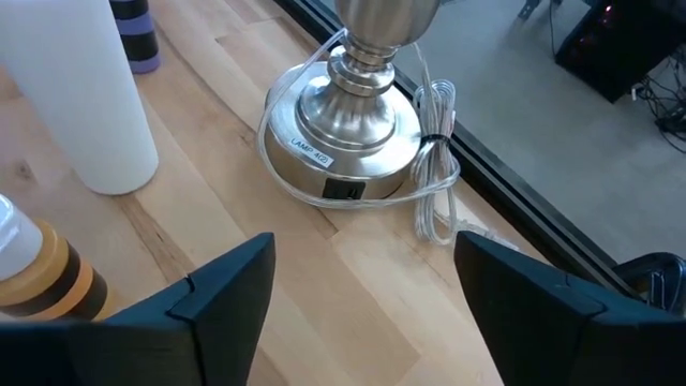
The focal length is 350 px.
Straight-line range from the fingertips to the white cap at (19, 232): 5 in.
